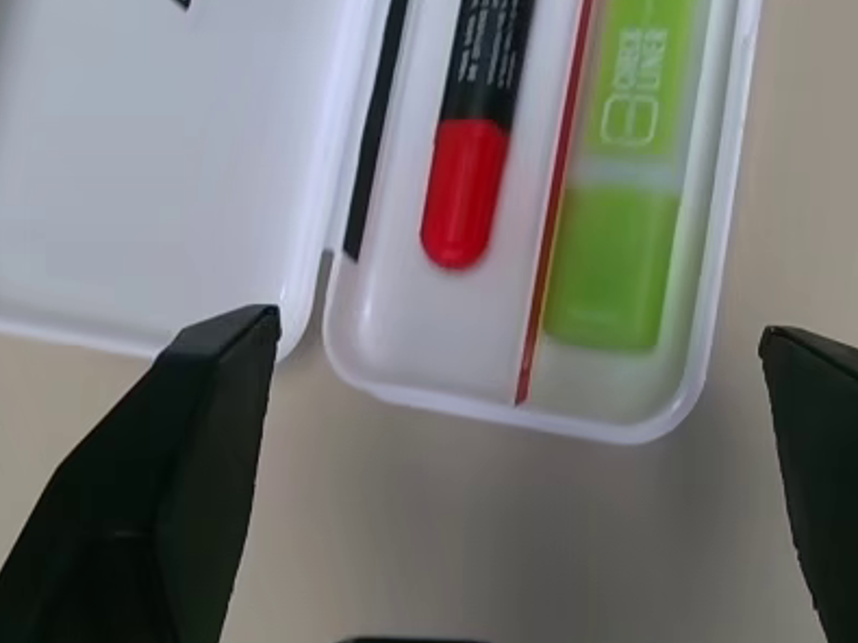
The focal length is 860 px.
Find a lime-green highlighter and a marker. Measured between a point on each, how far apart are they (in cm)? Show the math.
Lime-green highlighter: pixel (615, 240), depth ≈ 18.6 cm
Marker: pixel (470, 142), depth ≈ 19.7 cm
Difference across the image ≈ 3.9 cm
Depth difference = 19.7 - 18.6 = 1.1 cm
Distance = √(difference across the image² + depth difference²) = √(3.9² + 1.1²) = 4.1 cm
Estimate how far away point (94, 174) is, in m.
0.167
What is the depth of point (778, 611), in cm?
17.3
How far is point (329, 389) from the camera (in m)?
0.209
